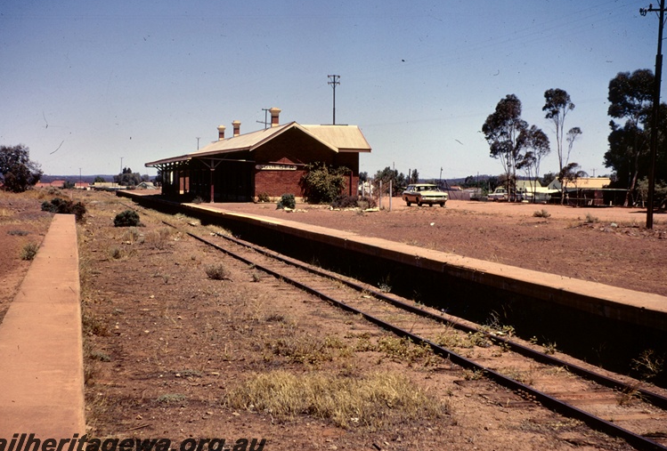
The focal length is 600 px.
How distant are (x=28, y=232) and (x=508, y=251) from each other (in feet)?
51.7

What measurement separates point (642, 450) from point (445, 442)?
148 centimetres

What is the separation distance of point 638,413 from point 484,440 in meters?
1.73

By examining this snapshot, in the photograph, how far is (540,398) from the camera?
5627 mm

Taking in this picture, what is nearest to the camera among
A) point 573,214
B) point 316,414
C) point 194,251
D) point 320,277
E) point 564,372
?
point 316,414

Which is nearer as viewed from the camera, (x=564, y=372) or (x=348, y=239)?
(x=564, y=372)

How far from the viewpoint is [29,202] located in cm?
4597

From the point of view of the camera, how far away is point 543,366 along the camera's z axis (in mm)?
6882

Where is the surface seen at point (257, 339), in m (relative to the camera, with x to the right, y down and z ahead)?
(-0.97, 1.47, 7.73)

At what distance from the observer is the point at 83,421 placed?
12.1ft

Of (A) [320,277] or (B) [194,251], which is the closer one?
(A) [320,277]

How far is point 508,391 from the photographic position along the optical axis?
5.91 m

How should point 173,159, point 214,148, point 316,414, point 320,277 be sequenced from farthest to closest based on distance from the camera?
point 214,148 > point 173,159 > point 320,277 > point 316,414

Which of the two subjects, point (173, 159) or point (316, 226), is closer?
point (316, 226)

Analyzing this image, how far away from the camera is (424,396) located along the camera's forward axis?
541 cm

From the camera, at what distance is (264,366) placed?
260 inches

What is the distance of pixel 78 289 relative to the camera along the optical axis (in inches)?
340

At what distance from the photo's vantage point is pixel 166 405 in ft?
17.3

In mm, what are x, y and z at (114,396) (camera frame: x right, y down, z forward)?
(-1993, 1556, 5445)

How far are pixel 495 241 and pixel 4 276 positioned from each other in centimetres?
1309

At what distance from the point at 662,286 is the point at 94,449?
31.9 ft

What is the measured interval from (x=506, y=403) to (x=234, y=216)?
19594 millimetres

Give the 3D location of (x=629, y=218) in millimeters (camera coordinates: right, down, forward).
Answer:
(15577, -375, 31825)
